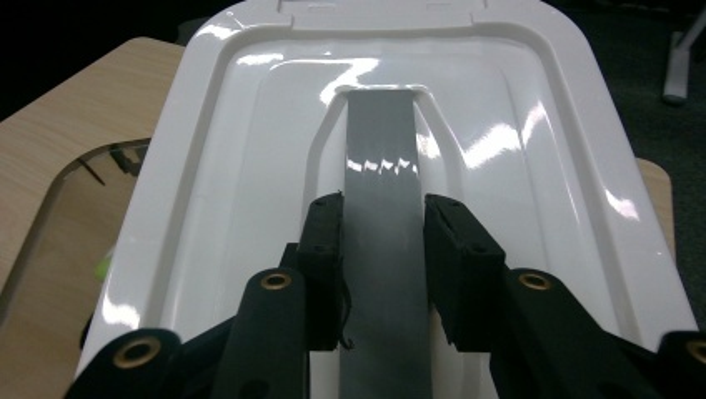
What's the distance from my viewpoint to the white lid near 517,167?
~169 mm
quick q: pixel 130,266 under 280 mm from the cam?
Yep
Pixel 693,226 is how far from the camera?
~1048 mm
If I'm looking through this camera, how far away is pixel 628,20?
~1744 mm
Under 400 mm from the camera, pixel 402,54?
Yep
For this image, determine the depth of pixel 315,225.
~88 mm
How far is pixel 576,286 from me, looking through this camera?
~130 mm
